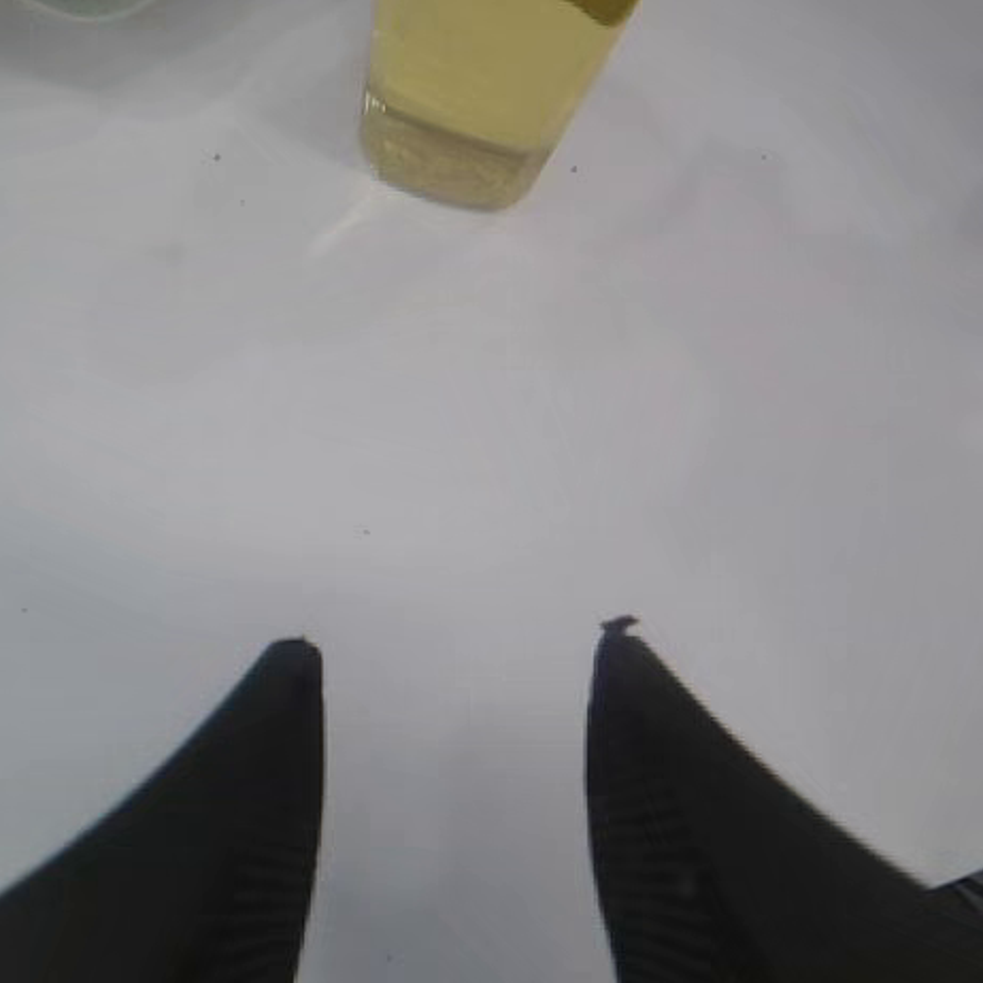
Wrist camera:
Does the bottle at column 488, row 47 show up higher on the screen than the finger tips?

yes

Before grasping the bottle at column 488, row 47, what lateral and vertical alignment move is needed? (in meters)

right 0.008 / up 0.070

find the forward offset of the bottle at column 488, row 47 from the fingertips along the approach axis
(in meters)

0.166

